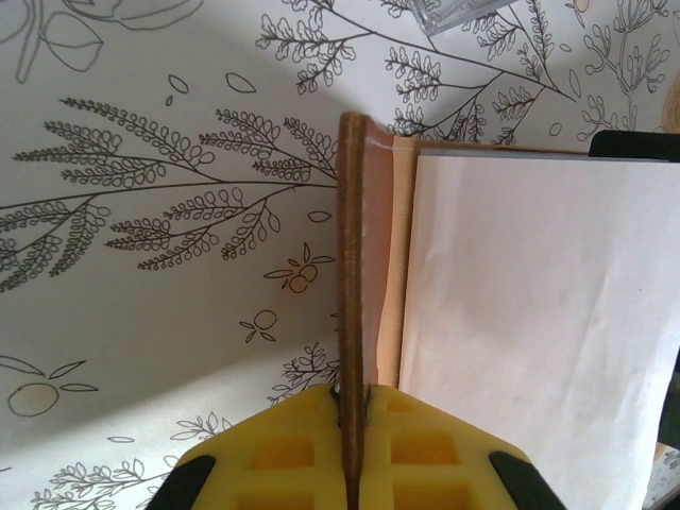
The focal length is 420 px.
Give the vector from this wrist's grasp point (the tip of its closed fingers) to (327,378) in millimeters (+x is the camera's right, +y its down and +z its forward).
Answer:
(-7, 2, 30)

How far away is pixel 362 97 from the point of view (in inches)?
4.23

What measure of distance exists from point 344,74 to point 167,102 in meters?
0.043

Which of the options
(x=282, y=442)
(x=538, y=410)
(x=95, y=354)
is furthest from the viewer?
(x=538, y=410)

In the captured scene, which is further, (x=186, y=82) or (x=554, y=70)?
(x=554, y=70)

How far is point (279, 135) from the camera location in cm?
10.0

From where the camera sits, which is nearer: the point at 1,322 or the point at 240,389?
the point at 1,322

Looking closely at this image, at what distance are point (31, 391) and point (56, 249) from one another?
32 millimetres

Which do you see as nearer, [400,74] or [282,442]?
[282,442]

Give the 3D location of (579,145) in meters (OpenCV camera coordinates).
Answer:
(0.088, -0.041, 0.154)

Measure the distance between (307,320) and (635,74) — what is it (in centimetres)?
15.9

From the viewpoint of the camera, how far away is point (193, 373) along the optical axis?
0.103 meters

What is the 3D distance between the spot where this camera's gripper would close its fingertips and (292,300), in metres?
0.033

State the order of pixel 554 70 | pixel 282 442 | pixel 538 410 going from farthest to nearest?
pixel 554 70, pixel 538 410, pixel 282 442

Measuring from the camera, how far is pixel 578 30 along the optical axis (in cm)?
13.9

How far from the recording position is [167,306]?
0.096 metres

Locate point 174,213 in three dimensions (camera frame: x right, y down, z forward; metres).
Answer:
(-0.038, -0.010, 0.092)

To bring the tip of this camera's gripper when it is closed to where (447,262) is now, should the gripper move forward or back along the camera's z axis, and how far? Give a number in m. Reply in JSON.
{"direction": "forward", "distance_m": 0.019}

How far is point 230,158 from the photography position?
9.5 cm

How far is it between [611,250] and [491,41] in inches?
2.74

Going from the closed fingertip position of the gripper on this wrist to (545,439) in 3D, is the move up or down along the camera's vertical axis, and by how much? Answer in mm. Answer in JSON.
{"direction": "down", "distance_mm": 17}

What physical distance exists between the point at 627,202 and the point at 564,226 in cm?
1.5

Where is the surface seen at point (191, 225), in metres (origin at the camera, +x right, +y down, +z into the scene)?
(-0.035, -0.007, 0.095)

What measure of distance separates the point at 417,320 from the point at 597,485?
0.070 meters

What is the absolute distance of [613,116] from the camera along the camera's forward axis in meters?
0.160

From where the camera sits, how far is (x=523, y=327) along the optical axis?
111 mm

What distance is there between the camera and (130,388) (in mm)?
97
